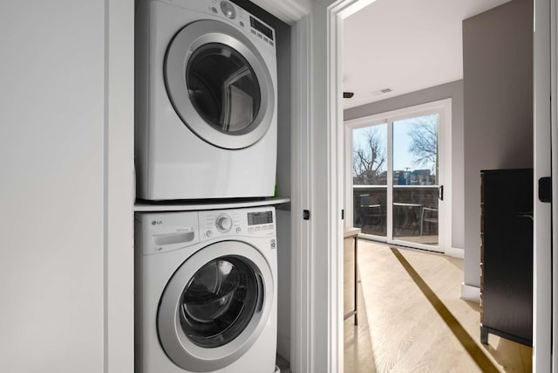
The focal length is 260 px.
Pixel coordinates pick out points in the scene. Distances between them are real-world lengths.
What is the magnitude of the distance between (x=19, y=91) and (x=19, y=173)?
20 cm

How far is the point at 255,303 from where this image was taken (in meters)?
1.20

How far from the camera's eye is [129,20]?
805 mm

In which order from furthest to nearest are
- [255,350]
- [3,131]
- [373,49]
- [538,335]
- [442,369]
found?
[373,49]
[442,369]
[255,350]
[538,335]
[3,131]

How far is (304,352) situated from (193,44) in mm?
1502

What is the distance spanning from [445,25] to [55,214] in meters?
3.23

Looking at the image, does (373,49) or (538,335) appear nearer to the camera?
(538,335)

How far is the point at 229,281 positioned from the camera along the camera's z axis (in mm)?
1173

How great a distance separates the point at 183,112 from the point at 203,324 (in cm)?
87

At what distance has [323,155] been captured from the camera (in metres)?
1.29

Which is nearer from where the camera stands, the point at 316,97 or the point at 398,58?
the point at 316,97

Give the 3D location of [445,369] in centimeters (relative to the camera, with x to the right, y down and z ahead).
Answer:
(95, 104, 149)

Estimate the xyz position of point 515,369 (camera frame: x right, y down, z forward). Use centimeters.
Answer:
(135, 105, 149)

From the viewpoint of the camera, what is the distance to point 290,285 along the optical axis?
1.43m

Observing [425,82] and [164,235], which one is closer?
[164,235]

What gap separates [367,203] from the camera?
511cm

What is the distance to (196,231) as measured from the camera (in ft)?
3.28

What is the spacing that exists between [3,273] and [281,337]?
130 centimetres

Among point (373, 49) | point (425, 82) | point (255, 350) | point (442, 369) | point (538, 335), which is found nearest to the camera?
point (538, 335)

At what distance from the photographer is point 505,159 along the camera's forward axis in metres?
2.13

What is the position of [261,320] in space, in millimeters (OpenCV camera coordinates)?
(-78, 609, 1191)

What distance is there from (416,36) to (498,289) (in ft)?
7.85

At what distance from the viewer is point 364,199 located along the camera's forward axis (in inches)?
203
